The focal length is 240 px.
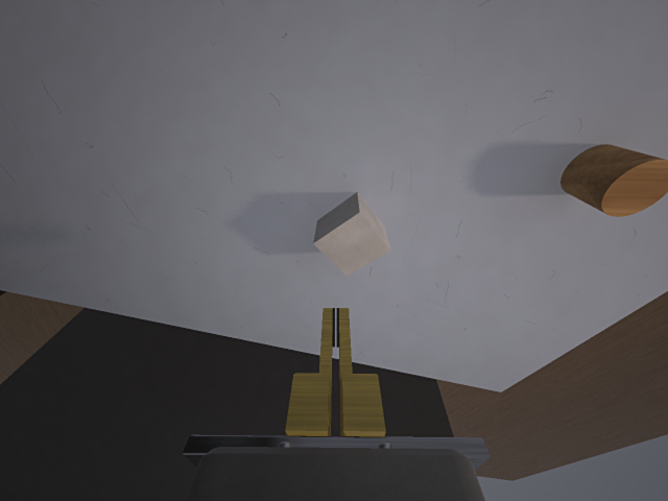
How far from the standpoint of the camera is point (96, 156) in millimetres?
201

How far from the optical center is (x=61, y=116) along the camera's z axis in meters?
0.184

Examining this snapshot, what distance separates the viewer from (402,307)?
0.987ft

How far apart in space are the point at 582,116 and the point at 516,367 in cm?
35.9

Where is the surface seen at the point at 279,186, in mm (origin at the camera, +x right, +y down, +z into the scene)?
(-48, -56, 212)

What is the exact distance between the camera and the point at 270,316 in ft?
1.047

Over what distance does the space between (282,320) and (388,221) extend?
0.195m

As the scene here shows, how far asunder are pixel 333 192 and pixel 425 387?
0.565m

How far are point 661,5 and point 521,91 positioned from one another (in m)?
0.074

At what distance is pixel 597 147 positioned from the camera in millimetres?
184

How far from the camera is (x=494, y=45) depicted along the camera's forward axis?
6.03 inches

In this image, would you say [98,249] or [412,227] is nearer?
[412,227]

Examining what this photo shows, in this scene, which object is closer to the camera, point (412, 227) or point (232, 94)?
point (232, 94)

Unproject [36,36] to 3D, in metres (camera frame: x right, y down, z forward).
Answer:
(-0.193, -0.139, 0.157)

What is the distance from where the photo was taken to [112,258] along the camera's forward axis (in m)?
0.267

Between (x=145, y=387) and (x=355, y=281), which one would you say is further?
(x=145, y=387)

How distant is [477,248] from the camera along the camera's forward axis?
246mm
